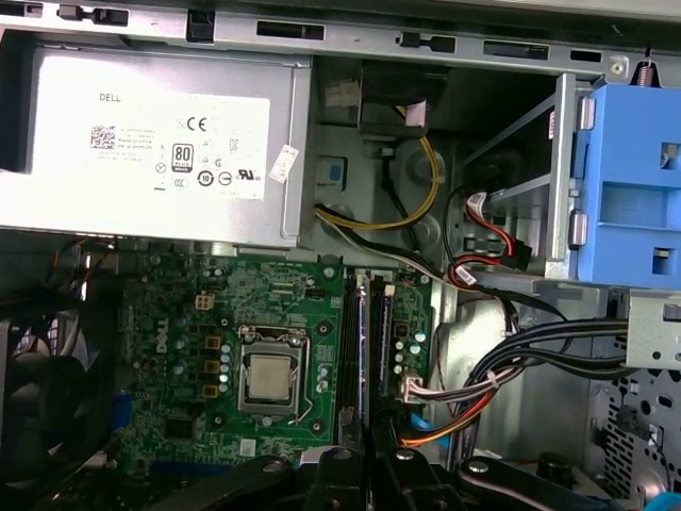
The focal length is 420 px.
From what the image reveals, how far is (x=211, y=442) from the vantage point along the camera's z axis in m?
0.319

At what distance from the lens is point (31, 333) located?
198mm

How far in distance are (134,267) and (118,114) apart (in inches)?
6.42

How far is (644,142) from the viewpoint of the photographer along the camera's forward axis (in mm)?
168

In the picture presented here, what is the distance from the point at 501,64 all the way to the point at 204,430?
1.005ft

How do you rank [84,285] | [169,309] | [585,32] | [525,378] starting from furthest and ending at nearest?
[525,378], [169,309], [84,285], [585,32]

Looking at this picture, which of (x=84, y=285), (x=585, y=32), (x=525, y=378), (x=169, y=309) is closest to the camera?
(x=585, y=32)

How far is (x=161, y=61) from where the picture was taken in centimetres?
17.5

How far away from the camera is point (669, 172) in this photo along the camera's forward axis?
167mm

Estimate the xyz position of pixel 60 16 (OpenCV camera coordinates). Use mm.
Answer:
(-111, -97, 166)

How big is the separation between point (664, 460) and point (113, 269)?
15.35 inches

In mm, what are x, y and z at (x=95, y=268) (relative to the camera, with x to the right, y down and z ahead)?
(-160, 5, 274)

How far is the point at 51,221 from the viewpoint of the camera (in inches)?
6.93

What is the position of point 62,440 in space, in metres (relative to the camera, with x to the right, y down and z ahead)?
(-0.149, 0.096, 0.224)

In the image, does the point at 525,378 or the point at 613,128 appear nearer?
the point at 613,128

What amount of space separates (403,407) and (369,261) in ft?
0.365

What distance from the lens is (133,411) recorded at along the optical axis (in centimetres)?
31.8

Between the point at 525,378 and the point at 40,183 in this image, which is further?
the point at 525,378

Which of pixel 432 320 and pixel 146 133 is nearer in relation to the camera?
pixel 146 133

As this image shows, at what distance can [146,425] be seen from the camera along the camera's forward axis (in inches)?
12.52

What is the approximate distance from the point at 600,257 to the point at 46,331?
26.1 centimetres

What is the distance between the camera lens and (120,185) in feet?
0.579

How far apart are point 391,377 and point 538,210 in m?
0.157
